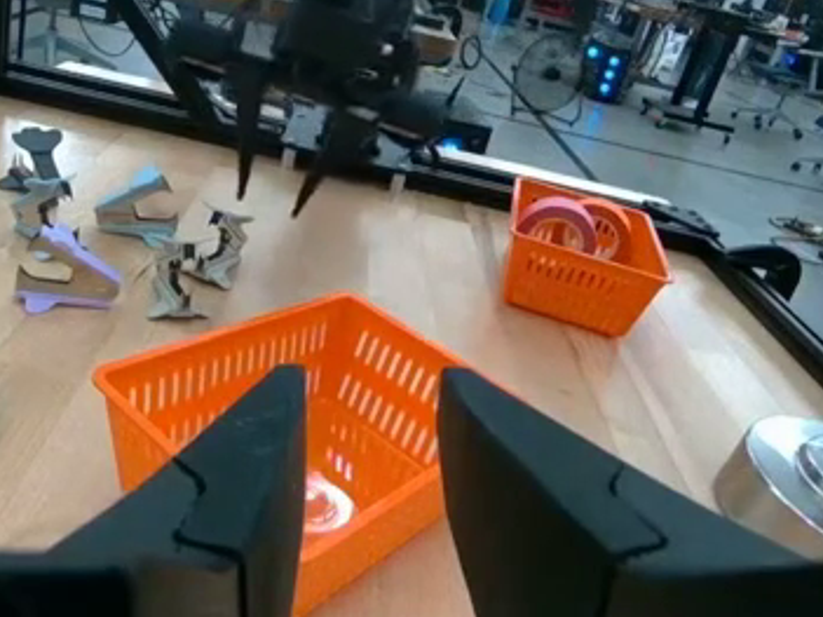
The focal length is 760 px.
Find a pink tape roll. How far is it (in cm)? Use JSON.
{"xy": [559, 207], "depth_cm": 58.5}
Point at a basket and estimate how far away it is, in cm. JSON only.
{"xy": [575, 287], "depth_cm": 52.6}
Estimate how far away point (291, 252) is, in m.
0.551
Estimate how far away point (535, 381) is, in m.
0.462
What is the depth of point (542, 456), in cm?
7.5
